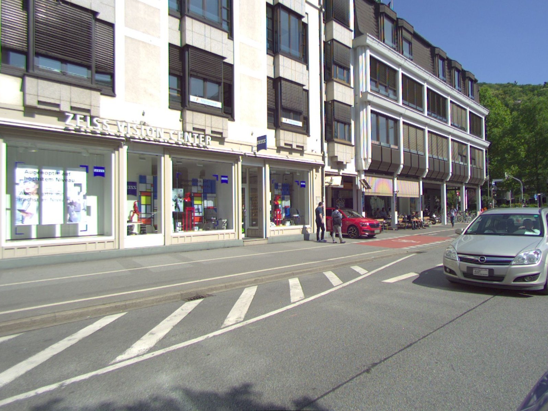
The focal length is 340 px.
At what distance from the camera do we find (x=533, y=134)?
224ft

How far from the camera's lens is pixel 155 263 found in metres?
9.68

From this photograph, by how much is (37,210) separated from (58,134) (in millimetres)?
2428

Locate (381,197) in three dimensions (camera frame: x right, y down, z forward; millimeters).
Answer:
(8485, -645, 26600)

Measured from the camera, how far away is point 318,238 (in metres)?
15.7

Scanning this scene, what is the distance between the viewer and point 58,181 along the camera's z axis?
1033 cm

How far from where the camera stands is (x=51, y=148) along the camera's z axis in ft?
34.7

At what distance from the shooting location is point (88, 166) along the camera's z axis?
1143 centimetres

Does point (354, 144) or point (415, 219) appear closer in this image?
point (354, 144)

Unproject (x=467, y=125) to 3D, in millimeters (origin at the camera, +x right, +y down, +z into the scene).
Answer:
(18370, -7264, 31461)

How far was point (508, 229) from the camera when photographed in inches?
292

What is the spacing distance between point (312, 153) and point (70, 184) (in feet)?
34.0

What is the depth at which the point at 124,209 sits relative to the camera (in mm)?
11402

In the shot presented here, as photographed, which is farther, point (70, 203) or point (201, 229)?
point (201, 229)

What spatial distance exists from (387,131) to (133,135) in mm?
16312

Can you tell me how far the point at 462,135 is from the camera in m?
30.1

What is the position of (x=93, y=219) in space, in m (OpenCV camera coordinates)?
(-5.96, 0.43, 11.50)

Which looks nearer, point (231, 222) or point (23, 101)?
point (23, 101)

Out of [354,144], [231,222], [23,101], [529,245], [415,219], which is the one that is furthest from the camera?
[415,219]

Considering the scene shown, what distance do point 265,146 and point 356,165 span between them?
27.8 ft

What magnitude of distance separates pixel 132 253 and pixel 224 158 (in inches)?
190

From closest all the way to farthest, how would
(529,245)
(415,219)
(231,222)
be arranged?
(529,245) → (231,222) → (415,219)

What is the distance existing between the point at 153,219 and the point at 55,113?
451cm
